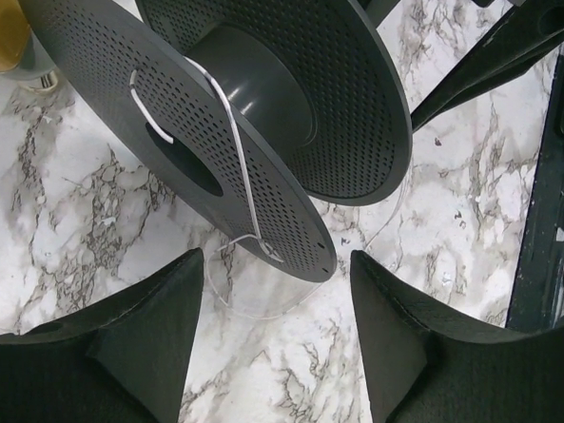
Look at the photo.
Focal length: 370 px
**At what distance from the camera does the spot at (349,403) appear?**
12.8 inches

**What is the Euclidean distance between the spot at (83,186) and the spot at (478,142)?**
15.4 inches

**How far is the spot at (402,259) from where the picture was taken?**
14.1 inches

